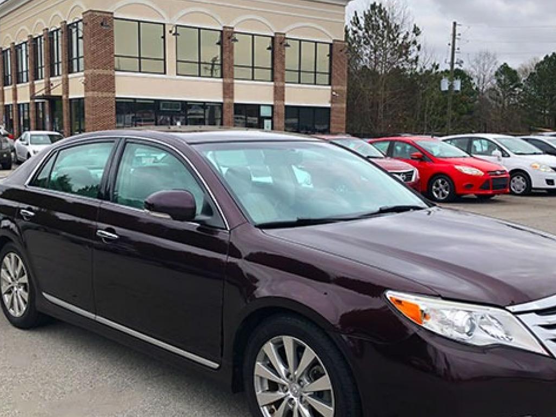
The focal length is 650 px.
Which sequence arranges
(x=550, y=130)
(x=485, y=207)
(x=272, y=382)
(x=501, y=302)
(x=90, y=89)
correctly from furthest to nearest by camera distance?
(x=550, y=130), (x=90, y=89), (x=485, y=207), (x=272, y=382), (x=501, y=302)

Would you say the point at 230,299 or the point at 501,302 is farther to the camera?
the point at 230,299

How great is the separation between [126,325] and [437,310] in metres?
2.13

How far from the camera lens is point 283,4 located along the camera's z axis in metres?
37.9

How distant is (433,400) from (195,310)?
1.45m

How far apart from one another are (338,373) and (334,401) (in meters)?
0.14

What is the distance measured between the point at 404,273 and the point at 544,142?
658 inches

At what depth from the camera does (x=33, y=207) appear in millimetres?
4956

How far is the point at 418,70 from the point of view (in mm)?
47842

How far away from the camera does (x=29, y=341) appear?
4894 mm

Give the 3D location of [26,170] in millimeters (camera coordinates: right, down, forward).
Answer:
(-2073, -317, 5351)

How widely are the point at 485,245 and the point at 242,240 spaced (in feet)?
4.16

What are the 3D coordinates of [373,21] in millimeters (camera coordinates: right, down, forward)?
(6695, -13138, 45417)

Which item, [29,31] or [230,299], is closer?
[230,299]

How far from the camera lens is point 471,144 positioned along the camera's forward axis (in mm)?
16778

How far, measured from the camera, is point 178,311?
12.1 ft

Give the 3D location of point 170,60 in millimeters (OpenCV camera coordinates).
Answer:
(-5746, -7881, 34539)

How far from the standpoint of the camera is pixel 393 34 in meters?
45.6

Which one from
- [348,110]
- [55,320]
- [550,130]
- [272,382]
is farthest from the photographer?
[550,130]

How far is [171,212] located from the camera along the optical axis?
11.7 ft

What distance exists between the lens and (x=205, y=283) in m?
3.52

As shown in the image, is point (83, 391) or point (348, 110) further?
point (348, 110)

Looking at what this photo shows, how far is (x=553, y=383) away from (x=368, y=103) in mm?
45027
